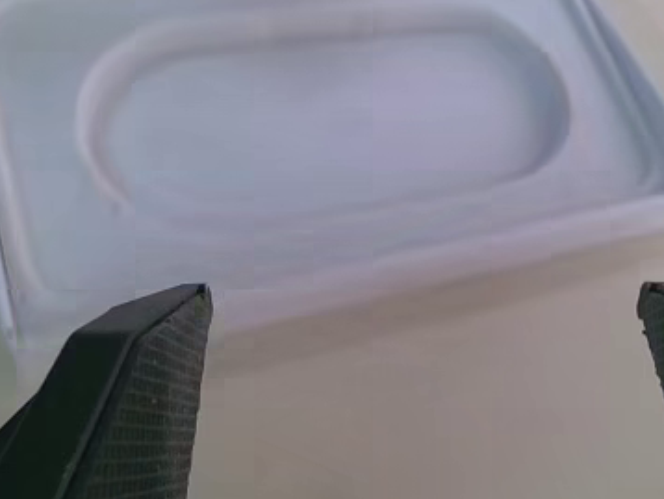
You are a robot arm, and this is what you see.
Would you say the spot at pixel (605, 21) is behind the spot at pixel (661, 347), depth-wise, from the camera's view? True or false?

true

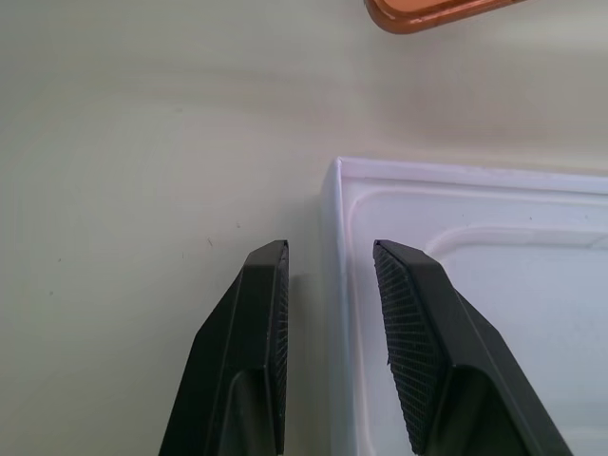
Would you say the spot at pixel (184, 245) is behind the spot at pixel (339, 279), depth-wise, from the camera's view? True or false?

true

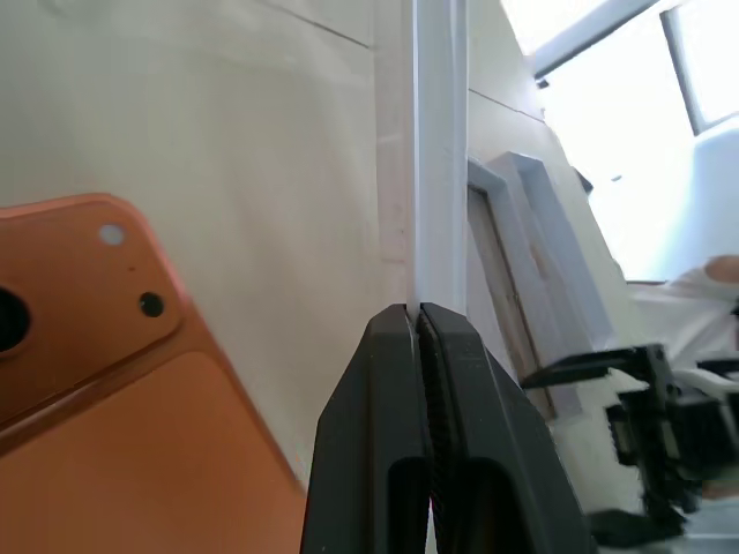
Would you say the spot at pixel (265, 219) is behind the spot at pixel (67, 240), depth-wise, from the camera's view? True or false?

true

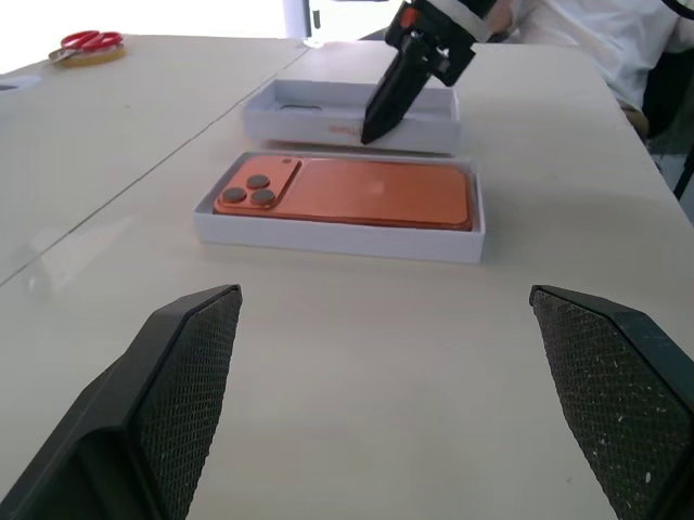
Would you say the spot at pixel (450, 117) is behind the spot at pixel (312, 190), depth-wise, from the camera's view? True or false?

true

